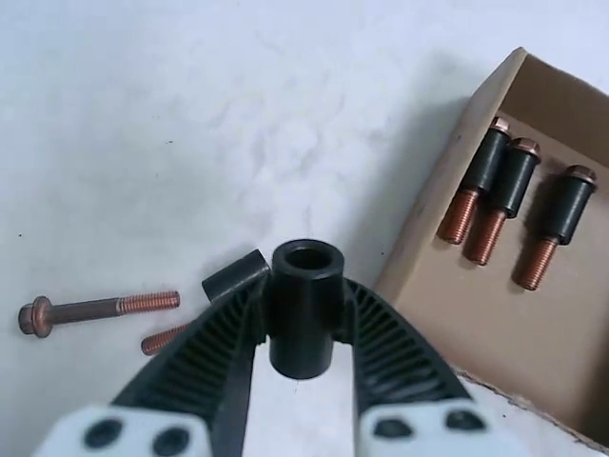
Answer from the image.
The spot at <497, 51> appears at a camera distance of 27.1 cm.
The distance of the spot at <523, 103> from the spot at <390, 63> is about 8.0 cm.
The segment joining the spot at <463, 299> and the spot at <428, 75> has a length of 13.6 cm.
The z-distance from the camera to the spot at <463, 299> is 24.0 cm.
